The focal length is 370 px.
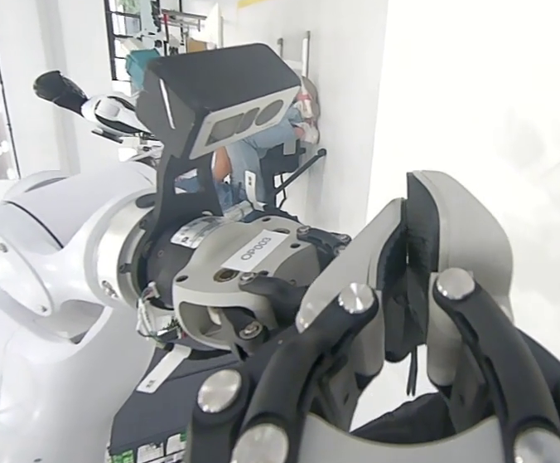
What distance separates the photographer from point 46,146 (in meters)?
6.021

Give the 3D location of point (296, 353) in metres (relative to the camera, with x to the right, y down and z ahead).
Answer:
(0.004, 0.025, 0.080)

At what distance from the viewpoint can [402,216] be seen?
11.5cm

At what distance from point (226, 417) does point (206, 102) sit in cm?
12.9

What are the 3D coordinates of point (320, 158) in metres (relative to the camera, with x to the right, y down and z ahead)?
(0.277, -0.485, 2.444)

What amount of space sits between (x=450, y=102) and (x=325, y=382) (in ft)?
1.102

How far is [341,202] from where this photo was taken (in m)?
2.187

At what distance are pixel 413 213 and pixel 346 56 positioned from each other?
84.70 inches

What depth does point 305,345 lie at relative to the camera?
0.268 feet

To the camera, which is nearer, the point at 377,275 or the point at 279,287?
the point at 377,275

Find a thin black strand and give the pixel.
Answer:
[414, 371]

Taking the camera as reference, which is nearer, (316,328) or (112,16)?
(316,328)

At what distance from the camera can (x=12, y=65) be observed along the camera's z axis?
5687 mm

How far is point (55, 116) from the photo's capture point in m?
5.863

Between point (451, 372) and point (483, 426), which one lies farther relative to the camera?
point (451, 372)

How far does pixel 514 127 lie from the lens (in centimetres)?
25.5

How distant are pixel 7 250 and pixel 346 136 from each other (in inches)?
76.01

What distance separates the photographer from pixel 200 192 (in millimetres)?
226
